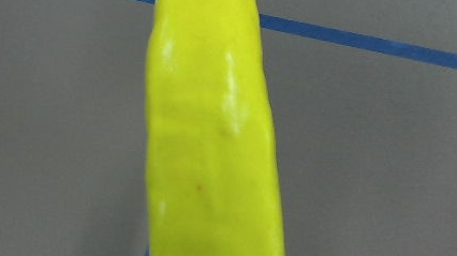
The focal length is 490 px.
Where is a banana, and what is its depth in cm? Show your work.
Position in the image: (217, 252)
Endpoints: (147, 145), (274, 138)
Apparent size = sqrt((274 - 147)^2 + (145 - 138)^2) = 127 px
Physical size: about 3.5 cm
Depth = focal length * physical size / apparent size = 490 * 3.5 / 127 = 13.5 cm
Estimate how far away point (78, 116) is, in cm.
38.3
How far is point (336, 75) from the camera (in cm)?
34.5
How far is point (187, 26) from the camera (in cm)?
14.3
